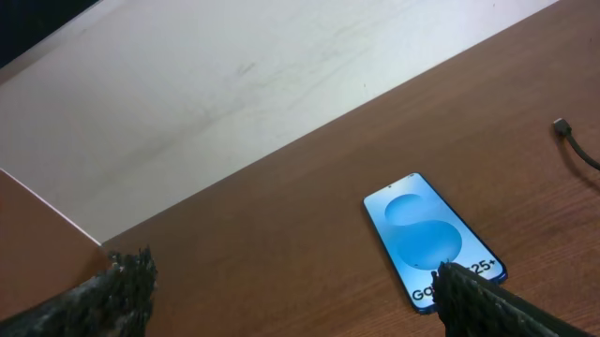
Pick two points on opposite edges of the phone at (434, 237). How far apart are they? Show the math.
Real size ≈ 7.4 cm
Edges: (391, 258), (465, 223)
Size in the image = √((465 − 391)² + (258 − 223)²) = 82 px
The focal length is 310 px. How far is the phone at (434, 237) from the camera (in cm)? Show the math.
Depth = focal length × real size ÷ size in the image = 310 × 7.4 ÷ 82 = 28.0 cm
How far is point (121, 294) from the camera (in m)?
0.08
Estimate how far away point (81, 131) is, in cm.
58.8
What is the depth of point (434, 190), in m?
0.32
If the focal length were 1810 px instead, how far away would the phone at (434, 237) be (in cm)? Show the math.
Depth = focal length × real size ÷ size in the image = 1810 × 7.4 ÷ 82 = 163.3 cm
